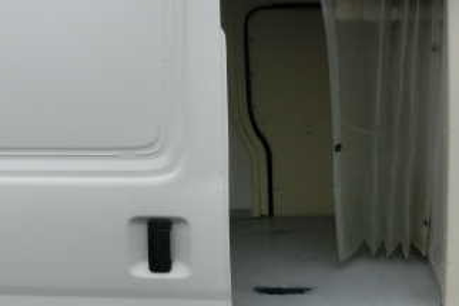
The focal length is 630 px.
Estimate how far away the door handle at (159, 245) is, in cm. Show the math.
Edge pixels: (159, 218), (159, 273)
True size ≈ 13.9 cm
Size in the image = 273 - 218 = 55 px
Depth = focal length * true size / size in the image = 630 * 13.9 / 55 = 159.2 cm
